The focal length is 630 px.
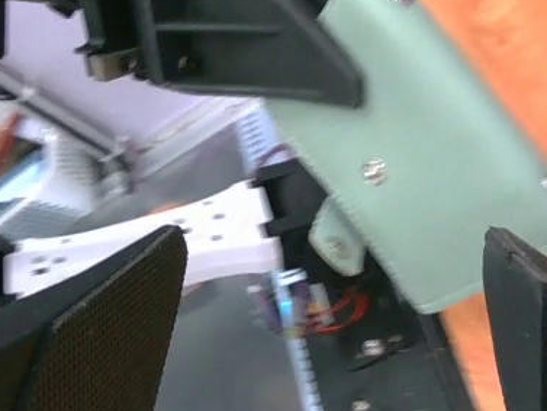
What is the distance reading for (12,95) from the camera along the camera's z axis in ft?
2.429

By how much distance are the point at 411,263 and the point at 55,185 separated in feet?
2.141

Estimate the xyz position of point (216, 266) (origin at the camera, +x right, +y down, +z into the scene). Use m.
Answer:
(-0.041, 0.046, 0.494)

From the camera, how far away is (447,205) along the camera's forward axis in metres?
0.194

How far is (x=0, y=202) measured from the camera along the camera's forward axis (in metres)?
0.820

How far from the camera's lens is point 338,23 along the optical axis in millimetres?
193

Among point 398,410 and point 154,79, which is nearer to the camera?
point 154,79

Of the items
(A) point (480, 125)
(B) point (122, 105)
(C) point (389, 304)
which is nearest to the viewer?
(A) point (480, 125)

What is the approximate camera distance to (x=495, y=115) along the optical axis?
17.5 centimetres

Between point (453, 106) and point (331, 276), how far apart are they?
1.219ft

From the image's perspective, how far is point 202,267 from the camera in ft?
1.616

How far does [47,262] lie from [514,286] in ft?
1.401

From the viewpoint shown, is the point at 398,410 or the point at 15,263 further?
the point at 398,410

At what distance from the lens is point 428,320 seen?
0.546m

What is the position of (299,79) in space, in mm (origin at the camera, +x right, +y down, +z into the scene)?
(9, -43, 210)

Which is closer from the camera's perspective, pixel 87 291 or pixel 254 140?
pixel 87 291

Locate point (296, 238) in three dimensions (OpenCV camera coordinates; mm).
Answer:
(20, 25, 485)

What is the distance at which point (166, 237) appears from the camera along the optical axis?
141 millimetres

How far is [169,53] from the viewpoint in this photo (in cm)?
22.9

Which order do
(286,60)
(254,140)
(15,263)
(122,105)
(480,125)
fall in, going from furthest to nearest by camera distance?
(122,105), (254,140), (15,263), (286,60), (480,125)

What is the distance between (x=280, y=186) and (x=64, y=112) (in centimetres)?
38.6

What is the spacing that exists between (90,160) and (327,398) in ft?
1.470

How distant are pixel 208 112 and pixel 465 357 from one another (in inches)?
17.96
